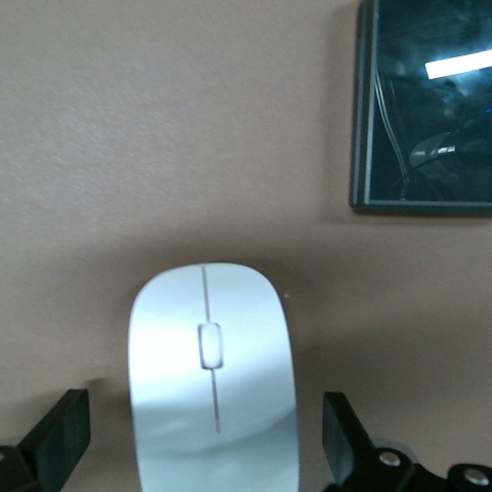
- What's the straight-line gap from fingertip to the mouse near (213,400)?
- 3.5 cm.
